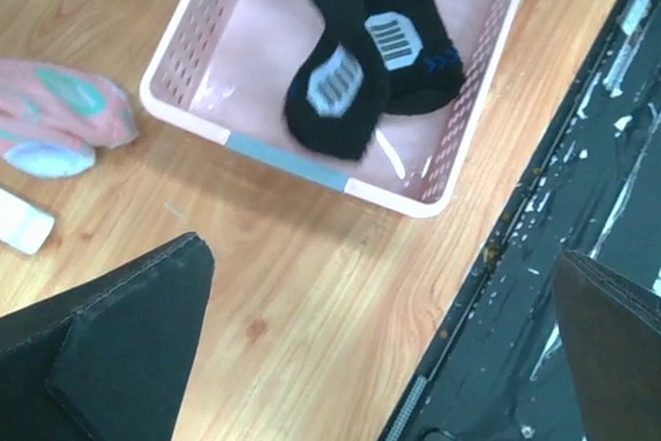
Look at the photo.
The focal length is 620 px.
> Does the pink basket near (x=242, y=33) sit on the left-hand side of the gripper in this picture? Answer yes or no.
yes
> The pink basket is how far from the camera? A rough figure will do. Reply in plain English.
Somewhere near 48 cm.
